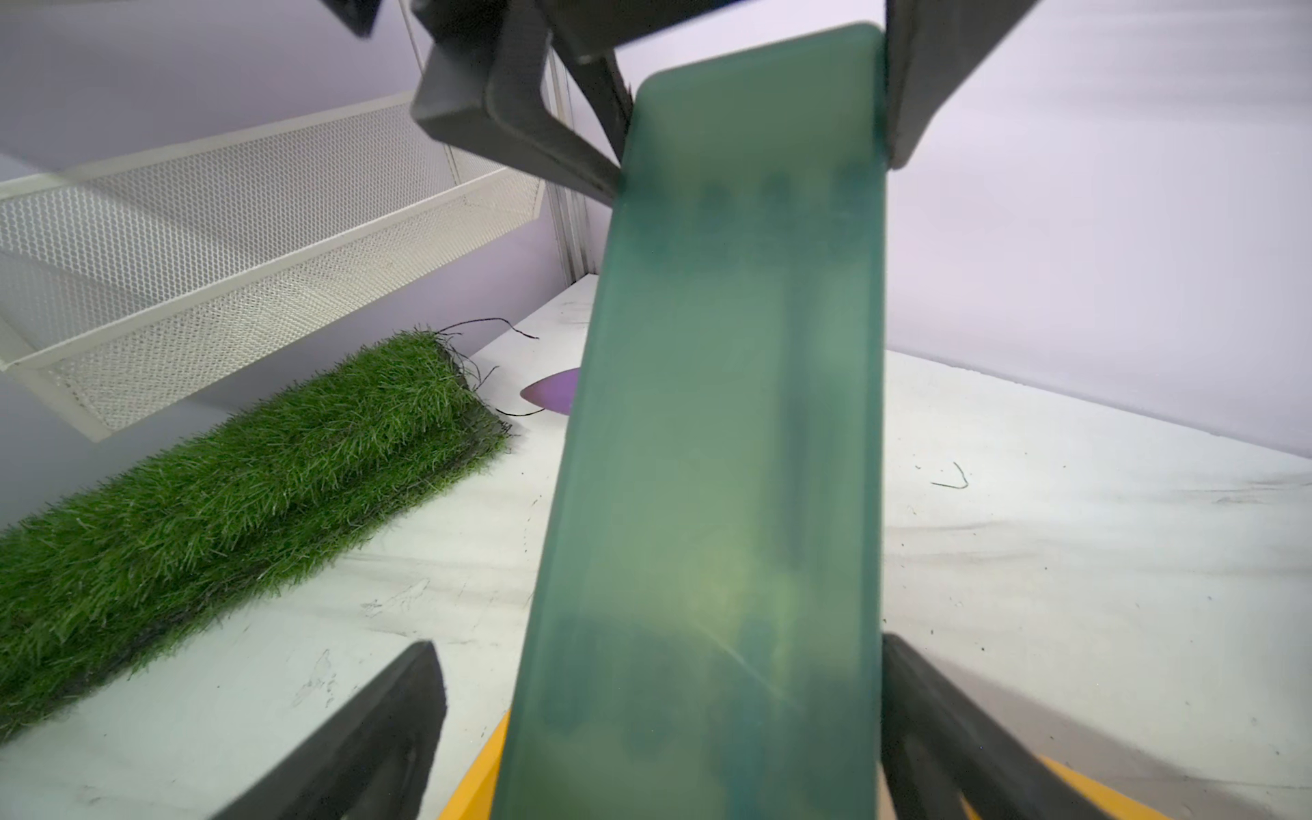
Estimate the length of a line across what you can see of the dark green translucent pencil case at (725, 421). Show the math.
Actual size ≈ 6.7 cm
Edges: (569, 421), (882, 423)
Apparent size = sqrt((882 - 569)^2 + (423 - 421)^2) = 313 px
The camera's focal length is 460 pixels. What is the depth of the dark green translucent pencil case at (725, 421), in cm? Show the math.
Depth = focal length * actual size / apparent size = 460 * 6.7 / 313 = 9.8 cm
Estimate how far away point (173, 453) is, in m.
0.31
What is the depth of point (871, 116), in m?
0.11
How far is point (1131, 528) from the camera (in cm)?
29.2
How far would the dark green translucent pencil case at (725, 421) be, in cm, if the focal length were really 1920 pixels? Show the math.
Depth = focal length * actual size / apparent size = 1920 * 6.7 / 313 = 41.1 cm
